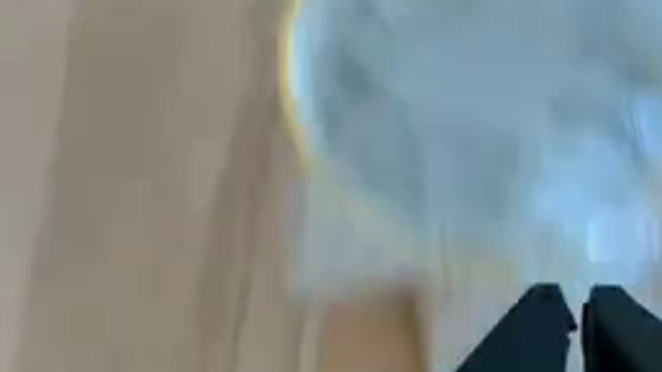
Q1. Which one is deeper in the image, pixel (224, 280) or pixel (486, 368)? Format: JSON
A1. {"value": "pixel (224, 280)"}

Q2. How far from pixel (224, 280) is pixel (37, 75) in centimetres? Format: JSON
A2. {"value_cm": 7.9}

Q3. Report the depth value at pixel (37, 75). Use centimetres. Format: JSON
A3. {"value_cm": 26.0}

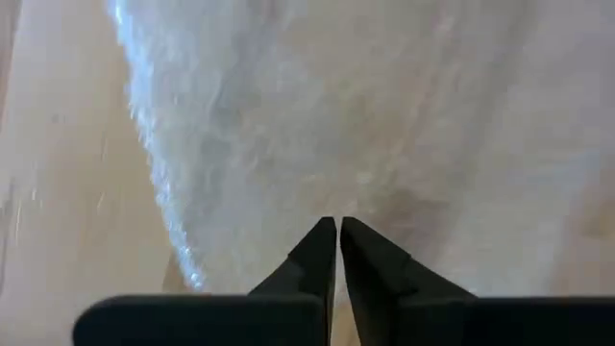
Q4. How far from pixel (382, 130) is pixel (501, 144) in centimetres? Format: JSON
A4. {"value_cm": 6.2}

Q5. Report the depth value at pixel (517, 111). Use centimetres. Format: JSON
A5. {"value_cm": 15.7}

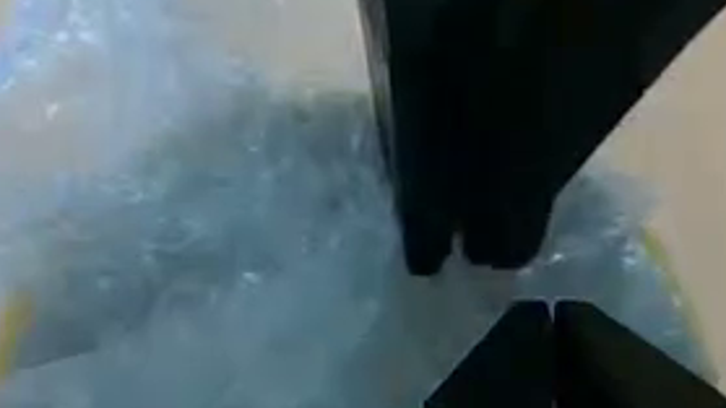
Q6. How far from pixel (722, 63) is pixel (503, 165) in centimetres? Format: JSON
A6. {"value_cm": 17.6}

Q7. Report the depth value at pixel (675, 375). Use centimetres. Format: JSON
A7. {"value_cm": 7.8}

